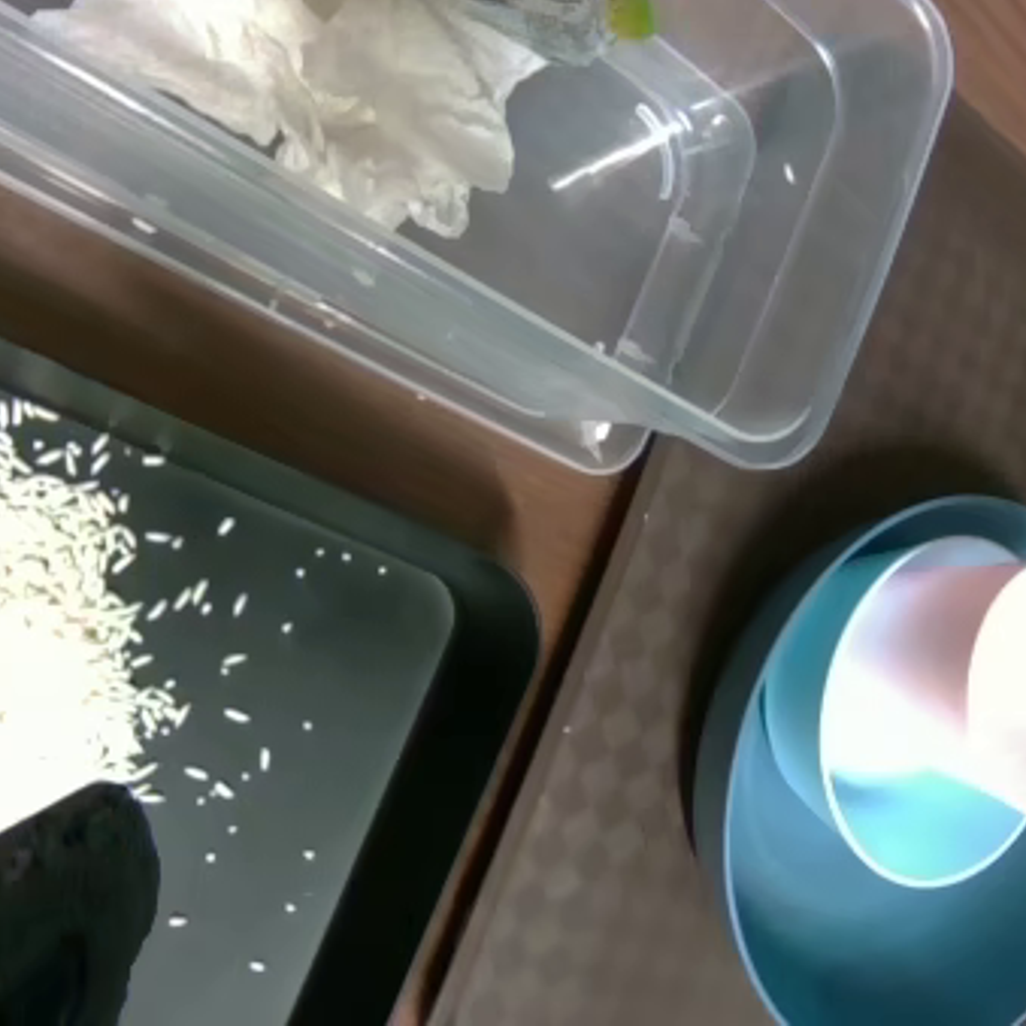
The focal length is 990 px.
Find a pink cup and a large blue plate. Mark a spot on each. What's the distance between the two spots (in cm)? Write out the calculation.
Pink cup: at (979, 676), depth ≈ 28.1 cm
Large blue plate: at (867, 948), depth ≈ 37.6 cm
Gap across the image ≈ 12.4 cm
Depth gap = 37.6 - 28.1 = 9.5 cm
Distance = √(gap across the image² + depth gap²) = √(12.4² + 9.5²) = 15.6 cm
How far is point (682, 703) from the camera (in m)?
0.34
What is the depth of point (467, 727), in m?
0.29
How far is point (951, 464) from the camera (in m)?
0.40
